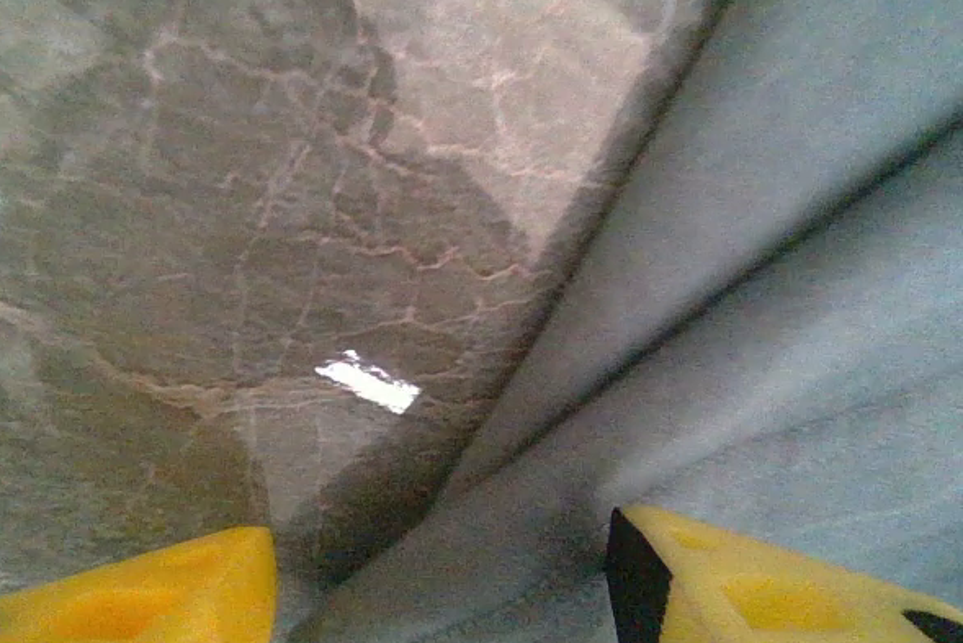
Check whether the grey fabric near column 829, row 64 sits less than 100 millimetres away from the jaw tips. (yes/no) yes
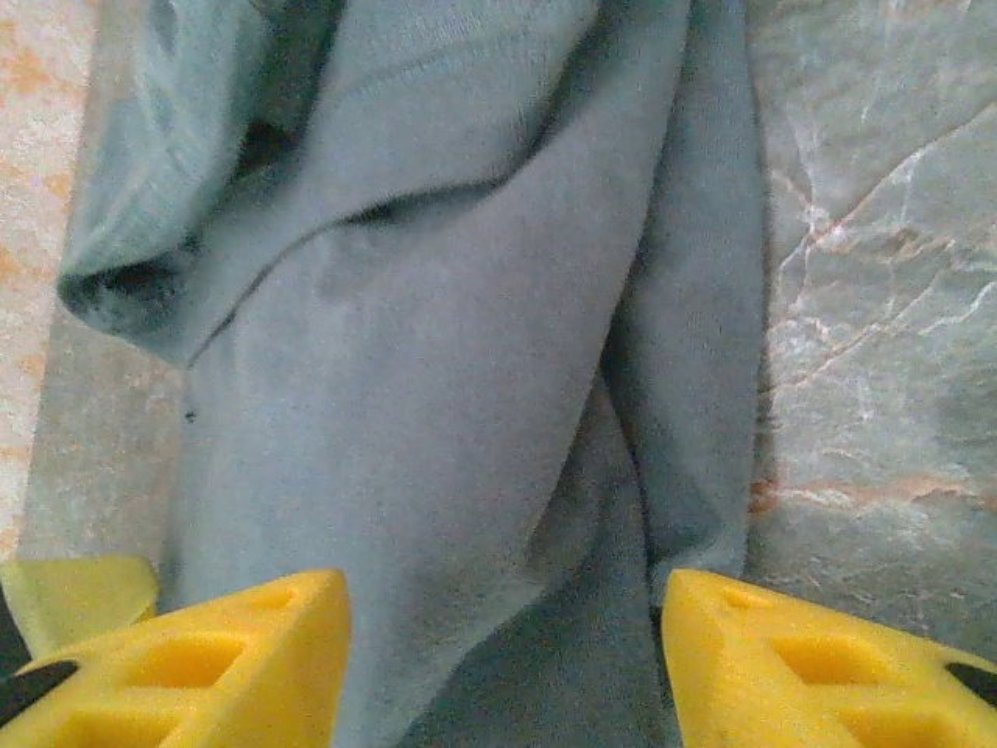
Check whether the cloth near column 438, row 242 sits less than 90 millimetres away from the jaw tips. (yes/no) yes
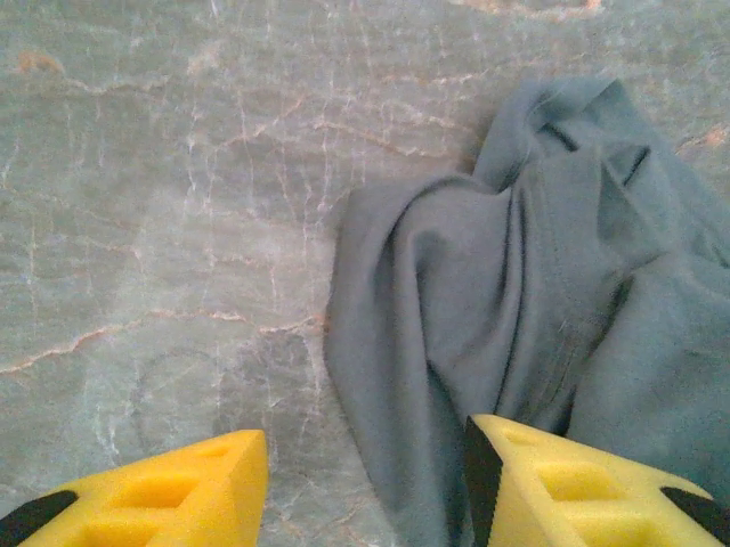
Check whether the fabric near column 545, row 290 sits less than 70 millimetres away from the jaw tips. (yes/no) no
